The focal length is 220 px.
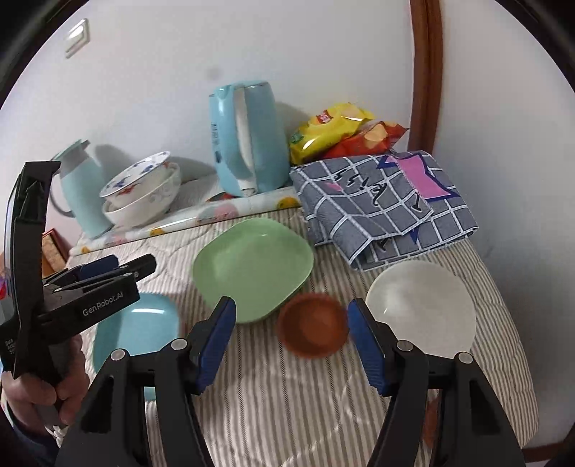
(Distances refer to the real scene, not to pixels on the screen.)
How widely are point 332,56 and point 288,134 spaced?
0.216 metres

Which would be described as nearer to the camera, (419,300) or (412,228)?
(419,300)

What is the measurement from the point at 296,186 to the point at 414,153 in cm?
24.3

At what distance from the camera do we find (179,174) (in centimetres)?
39.9

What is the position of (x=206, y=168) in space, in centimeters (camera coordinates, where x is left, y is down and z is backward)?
(21.2, -19.0, -49.8)

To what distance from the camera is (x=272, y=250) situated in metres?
0.319

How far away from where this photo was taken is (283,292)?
0.272m

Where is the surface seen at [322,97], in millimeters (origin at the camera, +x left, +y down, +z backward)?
(-69, -332, -417)

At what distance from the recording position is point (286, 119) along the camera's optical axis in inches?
17.51

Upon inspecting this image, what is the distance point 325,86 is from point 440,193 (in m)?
0.333

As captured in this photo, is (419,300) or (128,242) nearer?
(419,300)

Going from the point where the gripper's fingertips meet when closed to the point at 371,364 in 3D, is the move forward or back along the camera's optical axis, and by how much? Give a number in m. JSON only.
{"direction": "back", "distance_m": 0.057}

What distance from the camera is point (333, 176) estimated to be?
0.323 metres

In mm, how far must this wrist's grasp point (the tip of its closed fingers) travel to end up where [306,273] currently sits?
136

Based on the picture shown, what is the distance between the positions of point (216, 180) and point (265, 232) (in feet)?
0.801

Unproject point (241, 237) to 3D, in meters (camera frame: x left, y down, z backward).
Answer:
(0.075, -0.011, -0.326)

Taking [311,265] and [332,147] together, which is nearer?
[311,265]

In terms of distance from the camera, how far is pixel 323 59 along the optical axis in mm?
350

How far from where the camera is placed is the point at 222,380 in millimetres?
202

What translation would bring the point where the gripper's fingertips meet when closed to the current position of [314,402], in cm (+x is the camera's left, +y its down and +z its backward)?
(-2.1, 12.3, -5.2)

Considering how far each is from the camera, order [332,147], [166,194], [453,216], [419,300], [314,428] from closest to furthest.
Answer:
[314,428]
[419,300]
[453,216]
[166,194]
[332,147]

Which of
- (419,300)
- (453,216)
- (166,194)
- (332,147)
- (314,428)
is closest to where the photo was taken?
(314,428)

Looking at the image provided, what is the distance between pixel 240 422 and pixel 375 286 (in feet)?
0.649

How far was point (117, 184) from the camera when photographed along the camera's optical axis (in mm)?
386

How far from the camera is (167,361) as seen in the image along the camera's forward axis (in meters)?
0.061

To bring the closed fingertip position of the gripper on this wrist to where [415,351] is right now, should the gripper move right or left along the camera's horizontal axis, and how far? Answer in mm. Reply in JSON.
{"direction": "right", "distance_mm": 45}

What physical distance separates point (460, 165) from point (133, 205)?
2.265 ft
